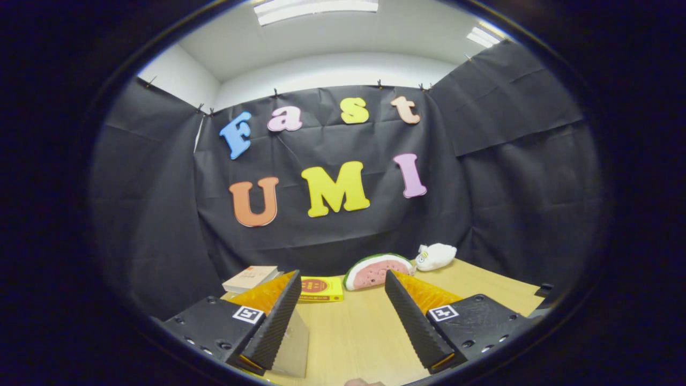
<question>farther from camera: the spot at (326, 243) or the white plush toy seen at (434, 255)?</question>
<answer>The more distant is the spot at (326, 243).</answer>
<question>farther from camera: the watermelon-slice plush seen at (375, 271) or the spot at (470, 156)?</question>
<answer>The more distant is the spot at (470, 156).</answer>
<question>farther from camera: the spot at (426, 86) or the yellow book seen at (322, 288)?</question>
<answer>The more distant is the spot at (426, 86).</answer>
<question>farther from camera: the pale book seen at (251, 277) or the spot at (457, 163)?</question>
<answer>The more distant is the spot at (457, 163).</answer>
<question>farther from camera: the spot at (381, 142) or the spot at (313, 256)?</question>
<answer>The more distant is the spot at (381, 142).</answer>
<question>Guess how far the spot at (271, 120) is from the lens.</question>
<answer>Looks like 103 cm.</answer>
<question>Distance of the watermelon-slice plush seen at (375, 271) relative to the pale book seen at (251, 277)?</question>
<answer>54 cm or so.</answer>
